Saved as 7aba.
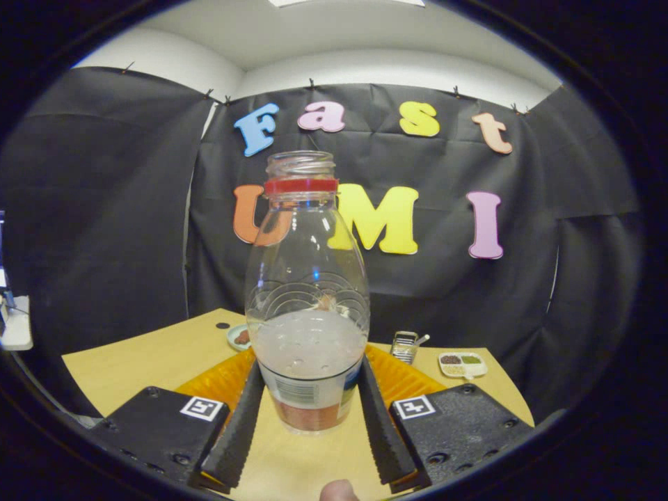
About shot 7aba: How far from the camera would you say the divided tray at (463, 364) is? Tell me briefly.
The camera is 0.520 m from the divided tray at (463, 364).

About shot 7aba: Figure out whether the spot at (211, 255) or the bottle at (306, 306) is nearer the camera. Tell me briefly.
Pretty sure it's the bottle at (306, 306).

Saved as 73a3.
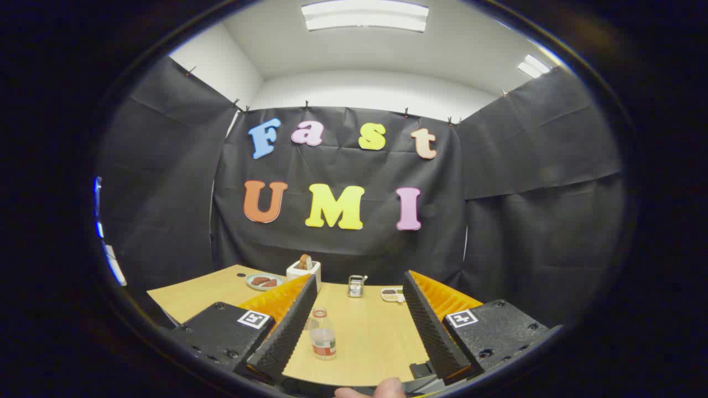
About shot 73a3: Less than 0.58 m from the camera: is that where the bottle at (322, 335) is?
yep

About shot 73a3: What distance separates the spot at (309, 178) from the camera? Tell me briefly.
It's roughly 1.143 m from the lens.

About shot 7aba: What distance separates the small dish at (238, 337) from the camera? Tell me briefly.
I'd say 0.627 m.

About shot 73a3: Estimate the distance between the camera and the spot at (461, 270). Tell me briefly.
Roughly 1.012 m.

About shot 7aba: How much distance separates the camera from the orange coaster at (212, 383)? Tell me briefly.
The orange coaster at (212, 383) sits about 0.078 m away.

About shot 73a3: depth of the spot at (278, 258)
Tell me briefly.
Depth: 1.002 m.

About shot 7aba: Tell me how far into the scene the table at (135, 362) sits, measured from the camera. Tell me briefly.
About 0.368 m.

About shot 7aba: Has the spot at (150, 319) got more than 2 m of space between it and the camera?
nope

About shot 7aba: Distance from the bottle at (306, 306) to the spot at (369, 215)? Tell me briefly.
Best guess: 0.817 m.

